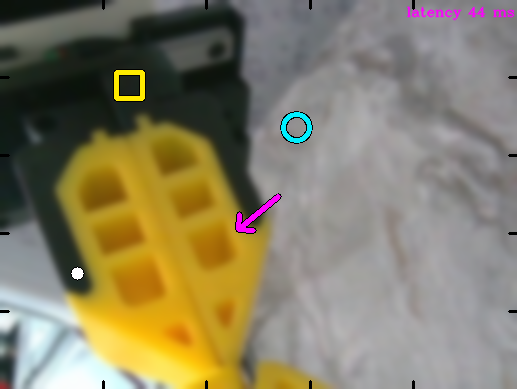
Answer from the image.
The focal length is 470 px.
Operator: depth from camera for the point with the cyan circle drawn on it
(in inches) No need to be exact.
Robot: 26 in
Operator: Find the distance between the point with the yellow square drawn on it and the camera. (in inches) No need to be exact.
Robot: 5 in
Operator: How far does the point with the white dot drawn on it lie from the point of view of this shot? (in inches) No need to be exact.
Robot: 4 in
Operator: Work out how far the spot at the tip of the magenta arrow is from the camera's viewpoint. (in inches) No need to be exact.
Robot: 4 in
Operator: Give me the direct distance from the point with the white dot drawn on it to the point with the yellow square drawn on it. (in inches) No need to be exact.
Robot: 2 in
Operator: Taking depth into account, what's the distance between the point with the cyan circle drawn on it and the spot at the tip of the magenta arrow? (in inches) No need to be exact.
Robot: 22 in
